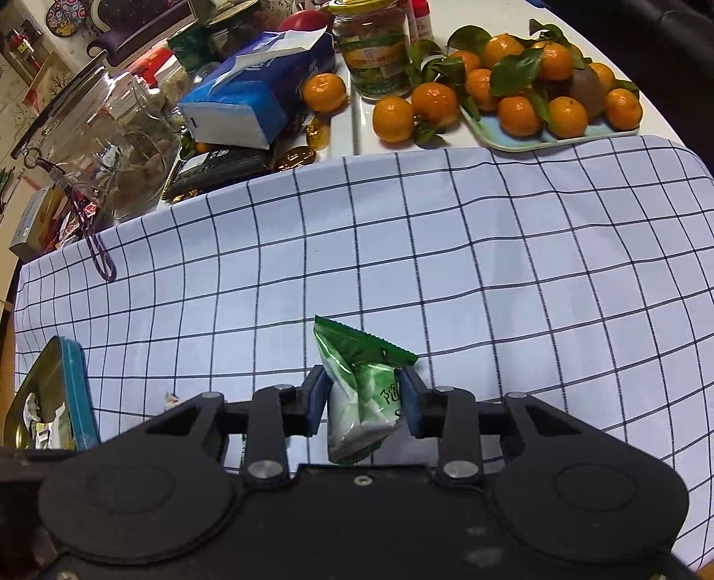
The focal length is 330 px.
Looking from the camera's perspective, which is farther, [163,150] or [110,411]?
[163,150]

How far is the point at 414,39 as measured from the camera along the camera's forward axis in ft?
0.889

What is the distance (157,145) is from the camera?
323 mm

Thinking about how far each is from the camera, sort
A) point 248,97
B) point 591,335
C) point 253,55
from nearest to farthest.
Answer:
1. point 591,335
2. point 253,55
3. point 248,97

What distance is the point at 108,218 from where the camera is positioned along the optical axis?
345 mm

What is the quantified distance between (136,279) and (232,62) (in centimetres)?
24.9

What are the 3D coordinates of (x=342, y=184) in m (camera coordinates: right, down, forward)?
(-0.018, -0.086, 0.254)

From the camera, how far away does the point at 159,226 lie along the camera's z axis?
0.271 meters

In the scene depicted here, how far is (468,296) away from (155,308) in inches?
10.99

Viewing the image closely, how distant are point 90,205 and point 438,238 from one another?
1.566 feet

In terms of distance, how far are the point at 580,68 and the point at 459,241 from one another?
21.2 centimetres

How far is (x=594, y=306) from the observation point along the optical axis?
0.186m

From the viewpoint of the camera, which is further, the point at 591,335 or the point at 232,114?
the point at 232,114

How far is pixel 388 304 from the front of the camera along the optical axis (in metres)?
0.224

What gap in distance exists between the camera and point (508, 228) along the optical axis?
0.221 metres

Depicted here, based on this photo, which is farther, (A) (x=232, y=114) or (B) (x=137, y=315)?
(B) (x=137, y=315)

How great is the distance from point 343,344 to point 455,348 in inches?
3.67

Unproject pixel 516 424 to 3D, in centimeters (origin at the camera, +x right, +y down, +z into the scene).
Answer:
(3.7, 3.2, 7.1)

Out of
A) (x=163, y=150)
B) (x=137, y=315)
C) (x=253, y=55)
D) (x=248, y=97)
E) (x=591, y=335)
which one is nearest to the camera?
(x=591, y=335)

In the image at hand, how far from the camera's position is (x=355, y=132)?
0.287m

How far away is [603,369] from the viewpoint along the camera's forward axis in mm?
169

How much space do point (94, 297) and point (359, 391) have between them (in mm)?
360

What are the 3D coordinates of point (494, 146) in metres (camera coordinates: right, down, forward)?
(0.106, -0.121, 0.242)
